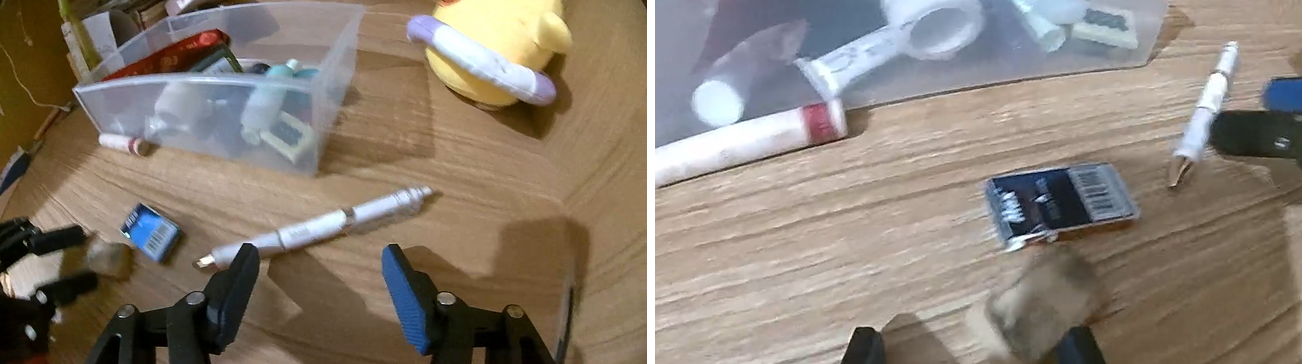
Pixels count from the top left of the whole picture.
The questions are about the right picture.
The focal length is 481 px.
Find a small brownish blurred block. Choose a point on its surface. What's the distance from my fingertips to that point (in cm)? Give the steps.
Where the fingertips would meet: pixel (971, 345), depth ≈ 13.1 cm
Small brownish blurred block: pixel (1039, 312), depth ≈ 13.1 cm
Ahead = object depth − fingertip depth = 13.1 − 13.1 = 0.0 cm
Right of the fingertips ≈ 1.9 cm
Down from the fingertips ≈ -0.9 cm
Distance = √(ahead² + right² + down²) = √(0.0² + 1.9² + (-0.9)²) = 2.1 cm
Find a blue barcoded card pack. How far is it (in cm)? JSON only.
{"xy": [1062, 204], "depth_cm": 16.0}
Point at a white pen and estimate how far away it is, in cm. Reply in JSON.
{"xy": [1206, 110], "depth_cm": 19.8}
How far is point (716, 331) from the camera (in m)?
0.129
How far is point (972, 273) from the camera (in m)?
0.150
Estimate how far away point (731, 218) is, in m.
0.156
